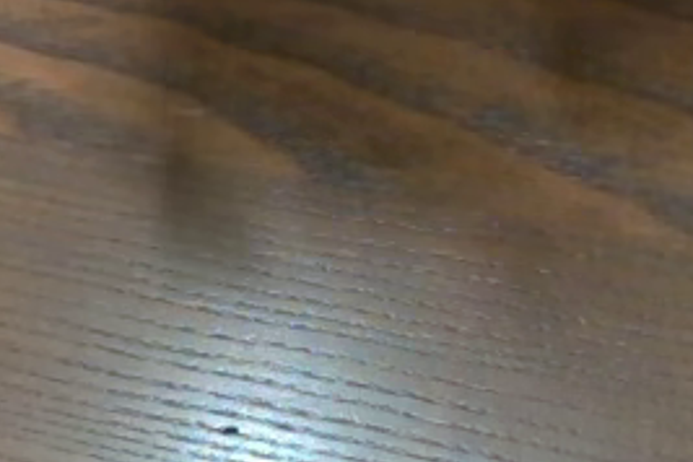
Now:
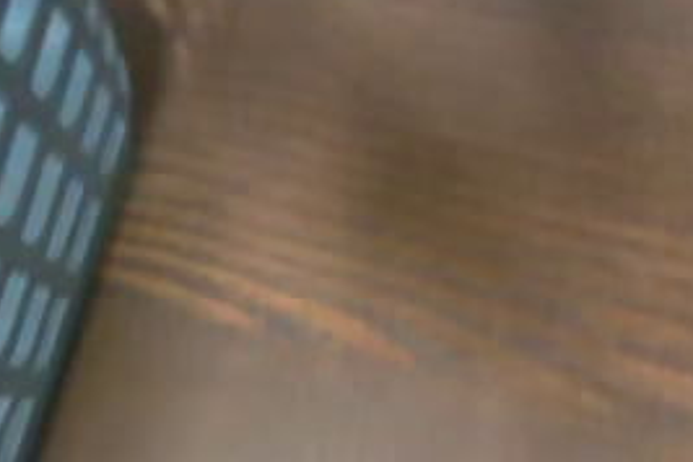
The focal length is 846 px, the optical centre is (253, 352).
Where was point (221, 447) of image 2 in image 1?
out of view
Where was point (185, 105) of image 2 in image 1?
out of view
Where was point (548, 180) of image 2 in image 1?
out of view
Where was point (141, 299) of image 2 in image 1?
out of view
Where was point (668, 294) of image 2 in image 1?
out of view
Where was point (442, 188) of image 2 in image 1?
out of view
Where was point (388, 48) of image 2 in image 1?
out of view
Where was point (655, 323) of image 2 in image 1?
out of view
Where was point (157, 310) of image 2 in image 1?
out of view
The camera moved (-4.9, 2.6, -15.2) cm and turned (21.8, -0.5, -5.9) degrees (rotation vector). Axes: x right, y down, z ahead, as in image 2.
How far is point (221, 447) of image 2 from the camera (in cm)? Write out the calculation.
Match in image 1: out of view, so can't triangulate
Depth: about 32.7 cm
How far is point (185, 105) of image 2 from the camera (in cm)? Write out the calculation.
Match in image 1: out of view, so can't triangulate
Depth: about 35.0 cm
